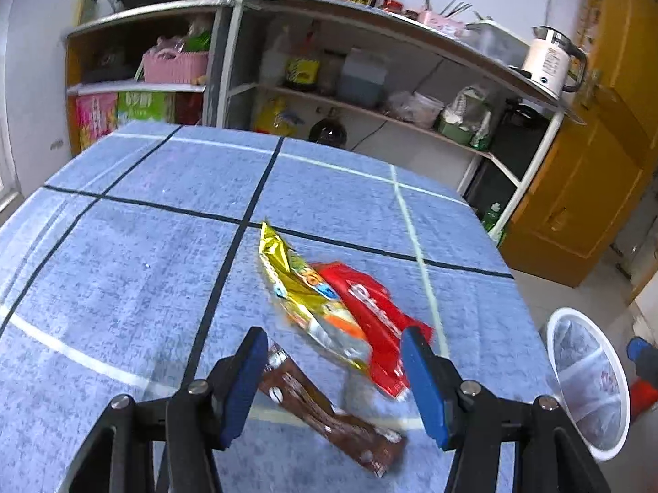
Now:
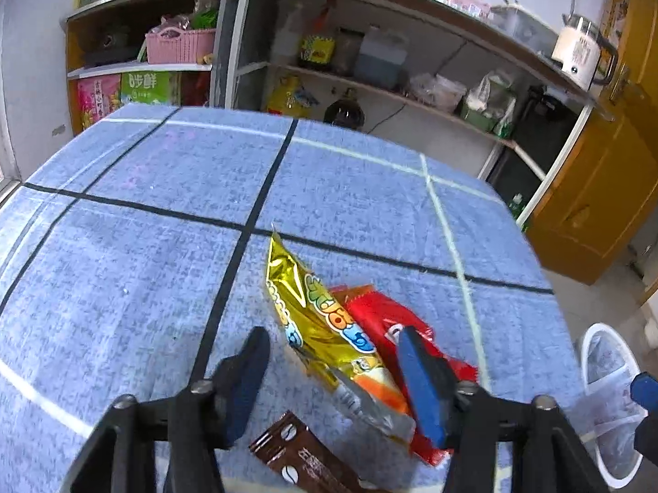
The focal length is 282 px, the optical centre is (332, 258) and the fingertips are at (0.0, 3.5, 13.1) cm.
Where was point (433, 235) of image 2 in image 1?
[396, 229]
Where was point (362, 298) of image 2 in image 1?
[333, 268]
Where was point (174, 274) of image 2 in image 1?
[186, 254]
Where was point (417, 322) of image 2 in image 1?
[378, 289]
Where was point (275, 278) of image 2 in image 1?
[266, 251]
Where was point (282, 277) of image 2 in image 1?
[271, 250]
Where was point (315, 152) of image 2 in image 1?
[298, 164]
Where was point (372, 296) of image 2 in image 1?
[341, 267]
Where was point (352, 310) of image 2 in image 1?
[324, 275]
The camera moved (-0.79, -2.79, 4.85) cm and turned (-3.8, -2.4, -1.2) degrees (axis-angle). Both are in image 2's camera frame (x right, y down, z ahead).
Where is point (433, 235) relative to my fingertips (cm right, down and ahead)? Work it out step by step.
Match in image 1: (396, 229)
Lens distortion: small
With the camera's turn undone = (396, 229) rotated by (3.8, 2.4, 1.2) degrees = (410, 211)
Shift in y = 211 - 235 = -24 px
Pixels from centre = 211 - 258 = -47 px
Depth = (focal length * move down - pixels from centre * move ahead) / shift = (282 * (-2.79) - (-47) * 4.85) / (-24) = (-786.78 - (-227.95)) / (-24) = -558.83 / (-24) = 23.3 cm
Right of the camera ~ 8.7 cm
Down from the camera ~ -1.9 cm
From the fingertips = (right, down, depth) - fingertips = (8.7, -1.9, 23.3) - (0.0, 3.5, 13.1) = (8.7, -5.4, 10.2) cm
Would closing now pinch that exact spot? no
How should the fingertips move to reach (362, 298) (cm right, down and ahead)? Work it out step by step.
Match in image 1: (333, 268)
Lens distortion: small
With the camera's turn undone = (333, 268) rotated by (3.8, 2.4, 1.2) degrees = (345, 249)
Shift in y = 249 - 298 = -49 px
Pixels from centre = 249 - 258 = -9 px
Depth = (focal length * move down - pixels from centre * move ahead) / shift = (282 * (-2.79) - (-9) * 4.85) / (-49) = (-786.78 - (-43.65)) / (-49) = -743.13 / (-49) = 15.2 cm
Right of the camera = (x - centre x) * depth / focal length = (362 - 332) * 15.2 / 282 = 1.6 cm
Down from the camera = (y - centre y) * depth / focal length = (298 - 258) * 15.2 / 282 = 2.2 cm
From the fingertips = (right, down, depth) - fingertips = (1.6, 2.2, 15.2) - (0.0, 3.5, 13.1) = (1.6, -1.3, 2.1) cm
Would closing now pinch that exact spot? no
